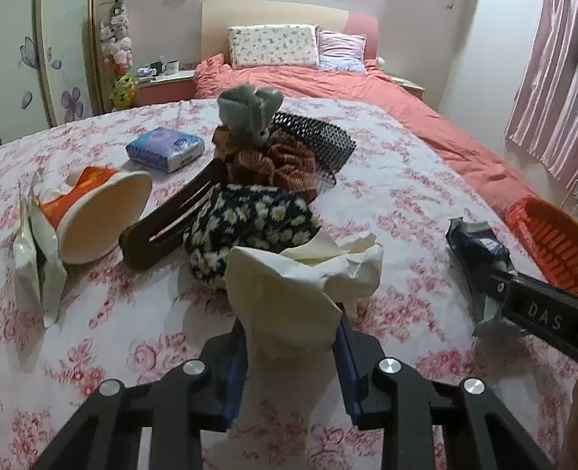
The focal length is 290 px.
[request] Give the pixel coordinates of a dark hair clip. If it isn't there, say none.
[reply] (169, 221)
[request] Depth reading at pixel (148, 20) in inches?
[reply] 59.5 inches
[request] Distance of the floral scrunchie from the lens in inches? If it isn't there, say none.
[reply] 5.9 inches
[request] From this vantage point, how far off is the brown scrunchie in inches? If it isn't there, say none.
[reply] 8.1 inches
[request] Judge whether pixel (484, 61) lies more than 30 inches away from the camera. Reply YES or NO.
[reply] YES
